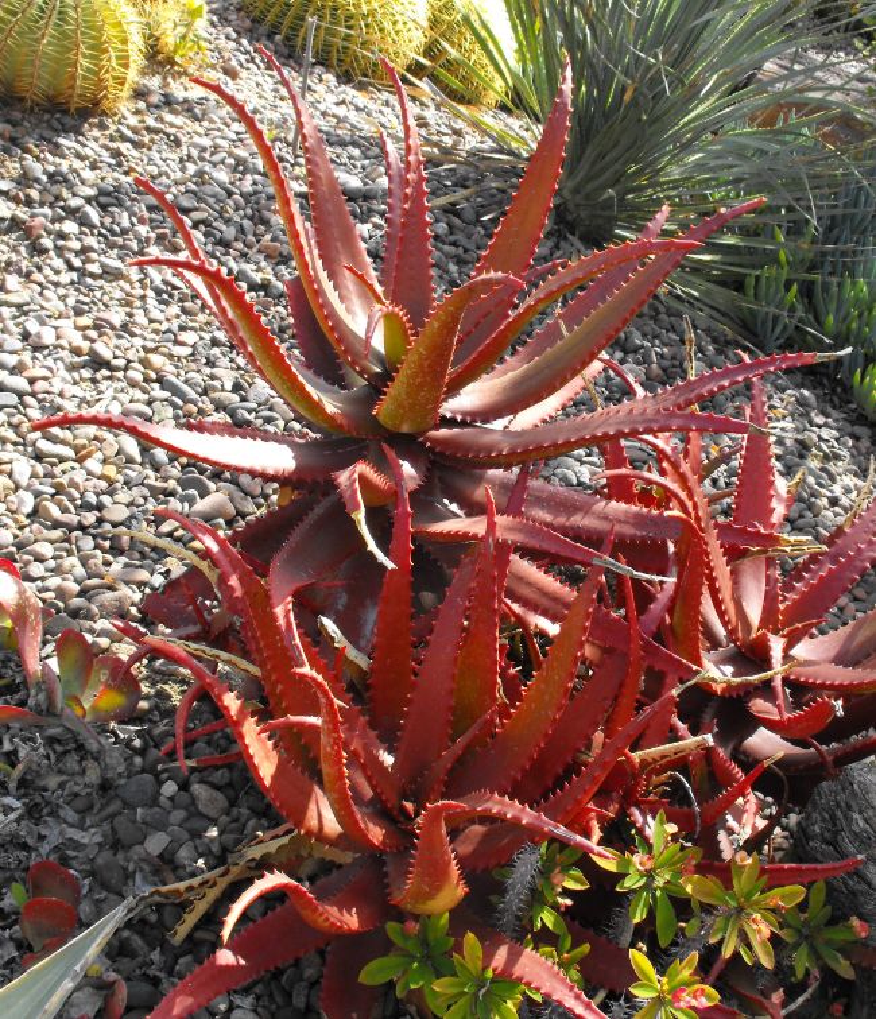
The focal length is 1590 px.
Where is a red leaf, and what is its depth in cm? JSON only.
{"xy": [228, 446], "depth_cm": 127.2}
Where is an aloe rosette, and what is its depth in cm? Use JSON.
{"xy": [429, 378], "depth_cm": 130.7}
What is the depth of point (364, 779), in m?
1.166
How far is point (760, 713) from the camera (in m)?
1.309
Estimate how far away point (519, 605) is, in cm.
128.8
